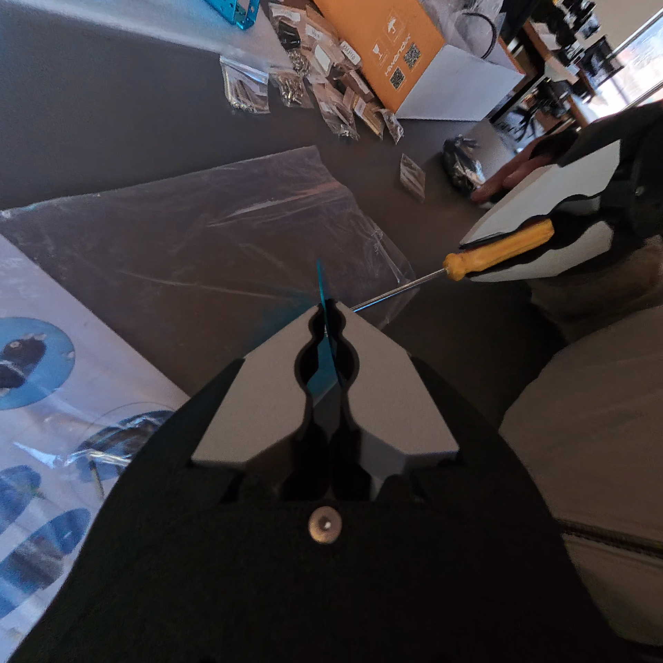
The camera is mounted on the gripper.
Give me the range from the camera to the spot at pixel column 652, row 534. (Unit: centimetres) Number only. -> 15.6
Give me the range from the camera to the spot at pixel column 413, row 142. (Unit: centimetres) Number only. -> 37.4
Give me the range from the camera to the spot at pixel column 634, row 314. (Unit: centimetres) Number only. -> 27.7
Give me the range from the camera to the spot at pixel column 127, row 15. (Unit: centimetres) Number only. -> 20.3
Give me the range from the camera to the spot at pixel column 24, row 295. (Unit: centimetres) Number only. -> 12.8
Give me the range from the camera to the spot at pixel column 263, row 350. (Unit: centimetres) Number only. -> 9.9
